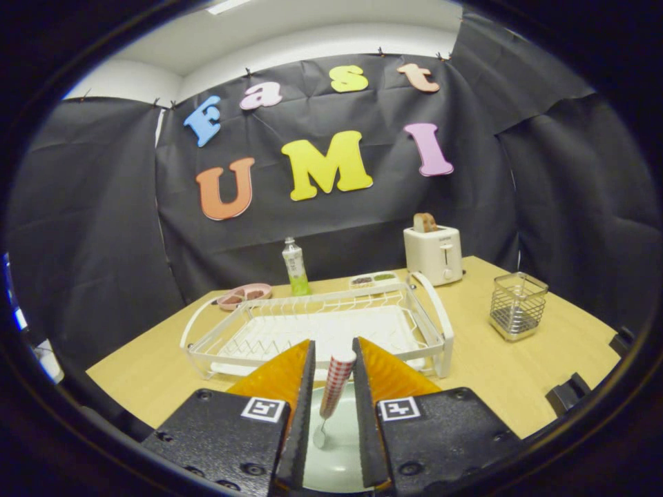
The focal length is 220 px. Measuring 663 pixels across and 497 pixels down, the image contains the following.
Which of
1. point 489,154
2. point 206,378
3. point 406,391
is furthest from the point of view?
point 489,154

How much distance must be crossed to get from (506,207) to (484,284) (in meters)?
0.65

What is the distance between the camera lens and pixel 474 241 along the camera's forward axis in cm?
90.0

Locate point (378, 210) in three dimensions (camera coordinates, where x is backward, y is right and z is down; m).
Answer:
(-0.900, 0.193, -0.183)

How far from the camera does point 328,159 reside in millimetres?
881

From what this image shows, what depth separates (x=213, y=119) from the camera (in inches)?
32.78

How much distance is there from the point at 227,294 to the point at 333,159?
2.539ft

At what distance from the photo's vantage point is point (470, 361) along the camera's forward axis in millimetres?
226

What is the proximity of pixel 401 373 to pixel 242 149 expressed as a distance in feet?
3.56

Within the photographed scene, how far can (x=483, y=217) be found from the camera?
2.864 feet

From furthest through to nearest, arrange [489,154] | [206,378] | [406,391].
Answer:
[489,154], [206,378], [406,391]

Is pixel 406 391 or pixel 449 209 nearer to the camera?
pixel 406 391

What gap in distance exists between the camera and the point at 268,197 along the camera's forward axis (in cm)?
91.2

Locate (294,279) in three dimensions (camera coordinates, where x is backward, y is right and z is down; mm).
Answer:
(-685, -116, 112)

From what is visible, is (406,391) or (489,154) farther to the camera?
(489,154)

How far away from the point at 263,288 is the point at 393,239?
0.57 m

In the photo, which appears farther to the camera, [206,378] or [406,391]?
[206,378]

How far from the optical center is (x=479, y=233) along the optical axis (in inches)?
35.03

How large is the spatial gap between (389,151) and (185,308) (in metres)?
1.13

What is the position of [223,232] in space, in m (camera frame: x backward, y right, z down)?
(-0.930, -0.493, -0.087)

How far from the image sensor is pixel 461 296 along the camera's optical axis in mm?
477

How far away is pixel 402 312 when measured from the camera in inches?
17.72

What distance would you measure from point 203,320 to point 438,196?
105.8cm
